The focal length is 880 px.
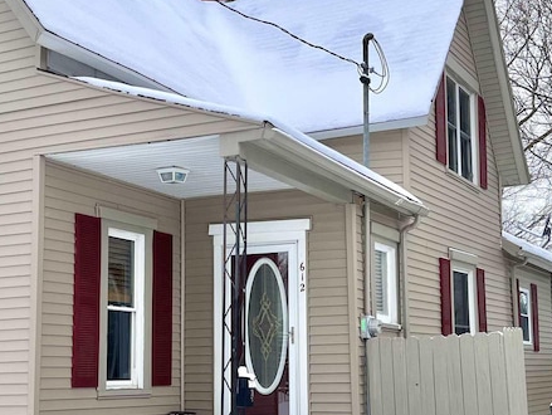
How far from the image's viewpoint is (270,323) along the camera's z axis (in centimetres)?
971

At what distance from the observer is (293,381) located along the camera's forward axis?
31.0ft

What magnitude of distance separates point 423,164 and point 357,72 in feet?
4.97

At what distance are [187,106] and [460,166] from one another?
6.91 metres

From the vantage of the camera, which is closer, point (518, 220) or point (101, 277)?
point (101, 277)

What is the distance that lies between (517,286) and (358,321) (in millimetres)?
8260

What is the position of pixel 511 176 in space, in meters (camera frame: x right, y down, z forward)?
(4.18, -0.53, 15.83)

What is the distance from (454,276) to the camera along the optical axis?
43.3 feet

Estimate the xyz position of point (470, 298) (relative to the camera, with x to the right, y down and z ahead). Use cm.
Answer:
(303, 143, 1371)

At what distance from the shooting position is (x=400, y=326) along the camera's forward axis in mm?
10549

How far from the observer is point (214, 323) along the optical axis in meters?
9.94

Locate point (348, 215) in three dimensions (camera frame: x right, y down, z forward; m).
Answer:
(0.77, 0.09, 9.33)

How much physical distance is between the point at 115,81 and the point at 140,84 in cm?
27

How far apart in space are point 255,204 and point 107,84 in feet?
7.82

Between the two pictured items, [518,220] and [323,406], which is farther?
[518,220]

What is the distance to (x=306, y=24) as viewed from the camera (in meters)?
13.7

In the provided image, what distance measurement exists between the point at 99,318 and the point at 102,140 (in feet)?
6.27

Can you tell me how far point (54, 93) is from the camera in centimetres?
852

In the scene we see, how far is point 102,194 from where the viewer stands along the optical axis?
30.3ft

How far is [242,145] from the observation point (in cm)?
742
